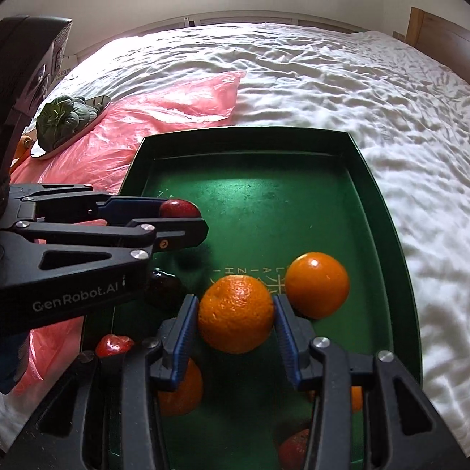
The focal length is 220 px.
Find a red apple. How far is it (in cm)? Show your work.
Position in the image: (179, 209)
Edge pixels: (159, 208), (197, 208)
Span in pixels = 197 - 159 = 38 px
Actual span ~ 2.6 cm
Depth = focal length * actual span / span in pixels = 220 * 2.6 / 38 = 15.1 cm
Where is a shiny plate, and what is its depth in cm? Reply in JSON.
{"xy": [72, 136], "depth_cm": 25.7}
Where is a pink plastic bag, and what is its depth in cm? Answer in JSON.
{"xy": [170, 105], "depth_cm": 25.6}
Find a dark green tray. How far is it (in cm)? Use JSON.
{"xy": [242, 132], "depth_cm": 20.5}
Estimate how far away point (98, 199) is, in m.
0.12
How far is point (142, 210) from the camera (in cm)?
14.4
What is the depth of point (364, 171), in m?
0.17
